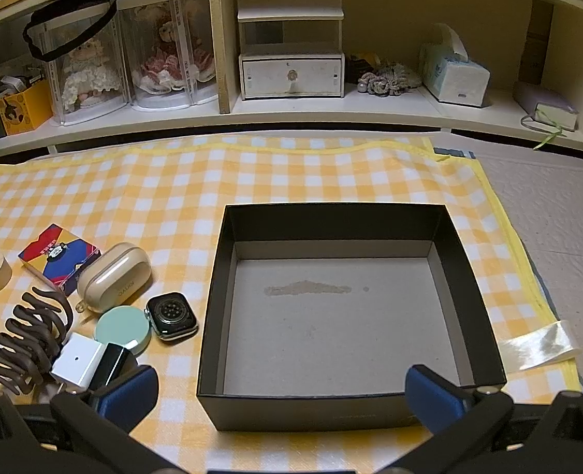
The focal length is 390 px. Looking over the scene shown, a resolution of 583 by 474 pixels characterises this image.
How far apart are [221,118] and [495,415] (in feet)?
1.917

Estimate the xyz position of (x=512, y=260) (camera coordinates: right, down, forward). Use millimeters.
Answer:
(232, 20, 360)

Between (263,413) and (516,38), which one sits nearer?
(263,413)

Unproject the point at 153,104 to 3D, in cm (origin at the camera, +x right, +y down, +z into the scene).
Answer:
(-24.2, -23.9, 62.8)

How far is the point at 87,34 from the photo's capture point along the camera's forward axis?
0.547 metres

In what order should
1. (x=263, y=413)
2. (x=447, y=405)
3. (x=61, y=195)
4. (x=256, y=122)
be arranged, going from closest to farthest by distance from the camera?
(x=447, y=405) < (x=263, y=413) < (x=61, y=195) < (x=256, y=122)

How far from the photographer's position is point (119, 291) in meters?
0.323

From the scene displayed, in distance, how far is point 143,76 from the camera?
2.033ft

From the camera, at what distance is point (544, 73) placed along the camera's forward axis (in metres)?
0.702

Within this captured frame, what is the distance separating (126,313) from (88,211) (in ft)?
0.579

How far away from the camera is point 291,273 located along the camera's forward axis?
35.9 cm

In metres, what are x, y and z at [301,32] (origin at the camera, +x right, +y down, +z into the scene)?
(0.022, -0.432, 0.735)

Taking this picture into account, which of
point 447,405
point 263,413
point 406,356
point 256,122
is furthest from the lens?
point 256,122

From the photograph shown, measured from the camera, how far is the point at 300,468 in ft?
0.768

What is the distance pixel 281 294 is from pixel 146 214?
0.189 metres

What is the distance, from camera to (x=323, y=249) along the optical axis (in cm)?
36.5

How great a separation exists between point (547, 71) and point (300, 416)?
35.42 inches

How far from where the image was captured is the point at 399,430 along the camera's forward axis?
0.251m

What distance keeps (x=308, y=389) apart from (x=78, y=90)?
662 millimetres

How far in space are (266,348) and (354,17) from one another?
27.07 inches

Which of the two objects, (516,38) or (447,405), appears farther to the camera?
(516,38)

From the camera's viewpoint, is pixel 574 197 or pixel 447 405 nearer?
pixel 447 405

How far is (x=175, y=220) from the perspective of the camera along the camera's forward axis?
40.8 cm
